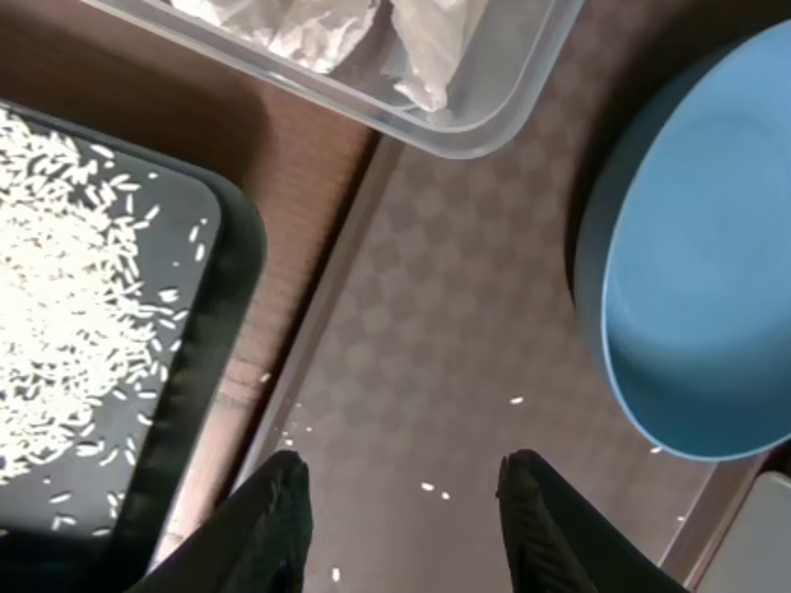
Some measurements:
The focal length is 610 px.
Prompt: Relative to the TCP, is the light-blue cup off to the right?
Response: yes

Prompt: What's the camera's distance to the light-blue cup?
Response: 12.4 inches

